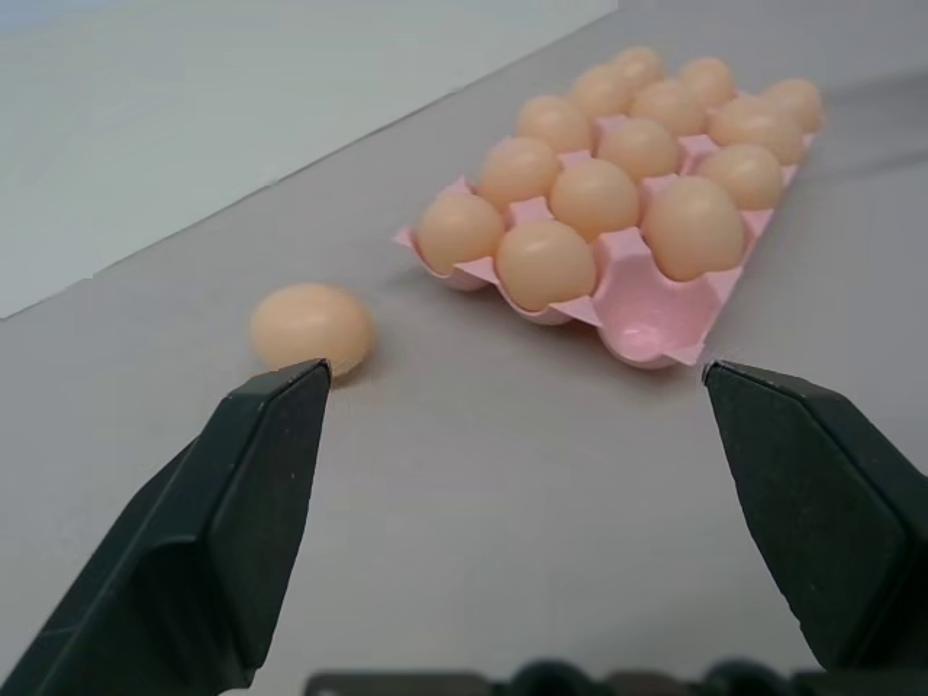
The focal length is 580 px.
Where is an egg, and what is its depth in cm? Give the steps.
Position in the image: (311, 325)
Edges: (250, 318), (375, 340)
Apparent size = sqrt((375 - 250)^2 + (340 - 318)^2) = 127 px
Actual size: about 4.6 cm
Distance from the camera = focal length * actual size / apparent size = 580 * 4.6 / 127 = 21.0 cm
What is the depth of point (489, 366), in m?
0.232
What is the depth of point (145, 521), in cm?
6.1
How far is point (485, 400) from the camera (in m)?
0.219
